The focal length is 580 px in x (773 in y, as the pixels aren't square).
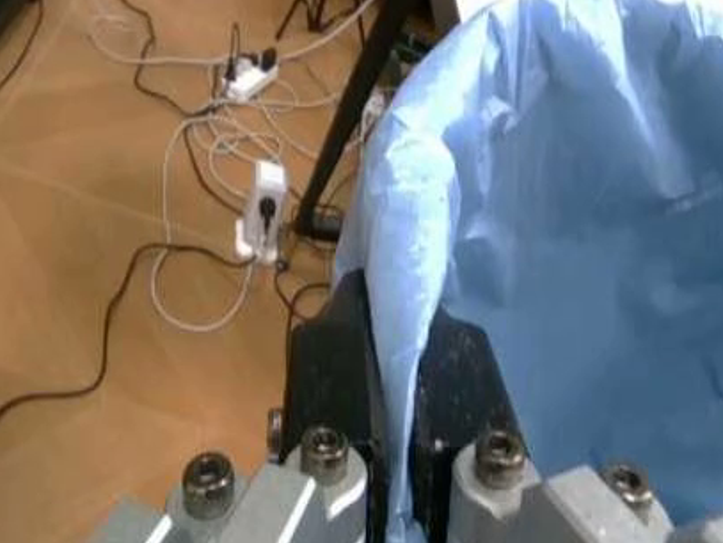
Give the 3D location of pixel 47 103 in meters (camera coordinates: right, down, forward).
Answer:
(-0.754, -0.302, 1.343)

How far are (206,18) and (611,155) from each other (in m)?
1.869

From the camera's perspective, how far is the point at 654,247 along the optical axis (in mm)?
188

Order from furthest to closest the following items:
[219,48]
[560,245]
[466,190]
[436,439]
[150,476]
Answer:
[219,48]
[150,476]
[560,245]
[466,190]
[436,439]

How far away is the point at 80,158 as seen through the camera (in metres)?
1.284

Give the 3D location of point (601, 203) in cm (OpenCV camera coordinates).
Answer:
(7.3, -1.5, 17.9)

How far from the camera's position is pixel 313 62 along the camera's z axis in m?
1.942

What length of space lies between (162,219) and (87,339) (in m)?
0.310

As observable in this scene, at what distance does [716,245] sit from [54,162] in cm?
133.4

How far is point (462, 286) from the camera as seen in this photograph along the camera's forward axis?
17.9 cm

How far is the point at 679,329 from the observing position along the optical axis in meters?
0.199

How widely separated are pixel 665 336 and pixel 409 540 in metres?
0.147

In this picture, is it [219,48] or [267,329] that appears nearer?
[267,329]

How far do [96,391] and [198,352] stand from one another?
0.649ft

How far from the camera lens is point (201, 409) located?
3.398 feet

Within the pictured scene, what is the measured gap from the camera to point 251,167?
4.908 feet

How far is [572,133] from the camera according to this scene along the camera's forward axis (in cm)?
16.4

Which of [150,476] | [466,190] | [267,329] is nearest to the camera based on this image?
[466,190]

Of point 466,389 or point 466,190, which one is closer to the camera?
point 466,389

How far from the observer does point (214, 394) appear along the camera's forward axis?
1.065 metres

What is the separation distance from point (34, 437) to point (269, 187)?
1.909 feet

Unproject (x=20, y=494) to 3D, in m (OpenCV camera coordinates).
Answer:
(-0.520, 0.255, 0.830)

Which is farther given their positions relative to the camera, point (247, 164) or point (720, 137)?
point (247, 164)
